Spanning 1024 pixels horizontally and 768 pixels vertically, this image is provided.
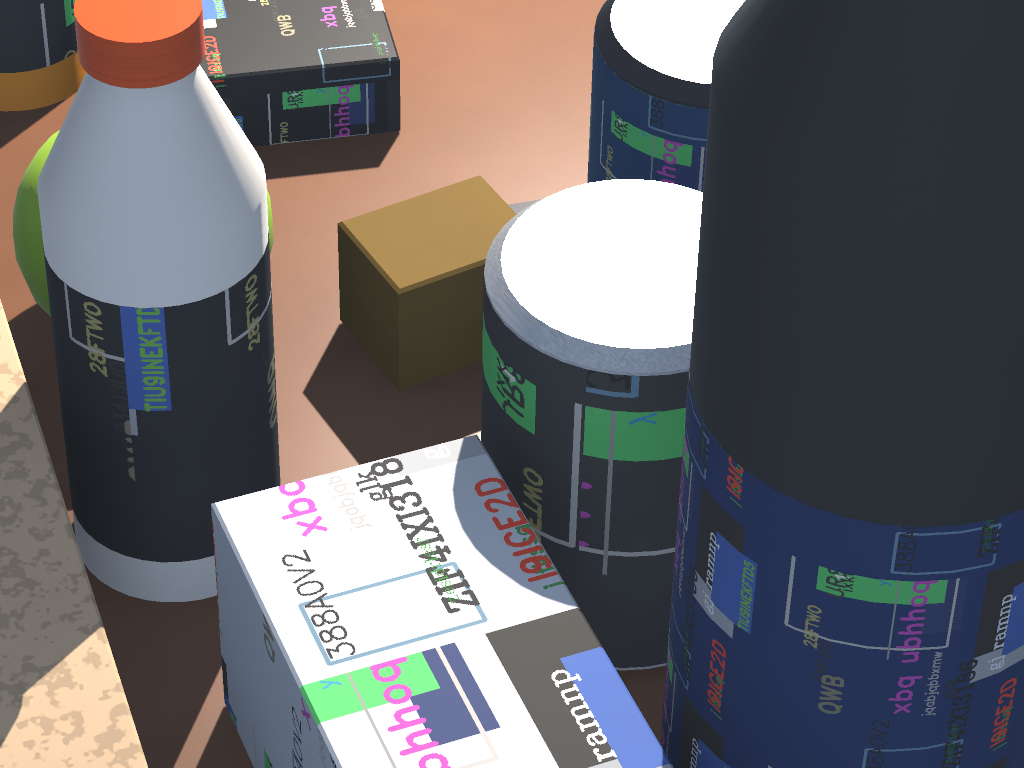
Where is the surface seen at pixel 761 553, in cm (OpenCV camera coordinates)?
(5.1, 3.5, 60.9)

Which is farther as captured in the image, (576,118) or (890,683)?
(576,118)

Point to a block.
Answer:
(420, 279)

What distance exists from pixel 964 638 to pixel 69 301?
9.60 inches

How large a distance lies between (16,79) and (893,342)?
455 millimetres

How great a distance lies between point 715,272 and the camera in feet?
1.92

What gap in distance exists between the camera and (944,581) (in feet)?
1.97

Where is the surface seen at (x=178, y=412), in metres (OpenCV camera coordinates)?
(-0.084, 0.007, 0.741)

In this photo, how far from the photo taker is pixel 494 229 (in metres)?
0.85

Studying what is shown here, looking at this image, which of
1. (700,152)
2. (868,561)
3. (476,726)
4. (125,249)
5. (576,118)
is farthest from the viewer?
(576,118)

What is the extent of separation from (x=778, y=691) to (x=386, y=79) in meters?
0.35

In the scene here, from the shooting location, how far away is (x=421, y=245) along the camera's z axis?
84.0 centimetres

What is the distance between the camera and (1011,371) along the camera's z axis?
1.852ft

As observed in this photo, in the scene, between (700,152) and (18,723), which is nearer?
(18,723)

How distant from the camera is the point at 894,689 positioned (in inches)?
24.40

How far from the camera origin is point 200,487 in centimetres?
76.0

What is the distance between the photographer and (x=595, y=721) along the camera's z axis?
25.98 inches

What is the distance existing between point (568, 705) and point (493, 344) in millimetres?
102
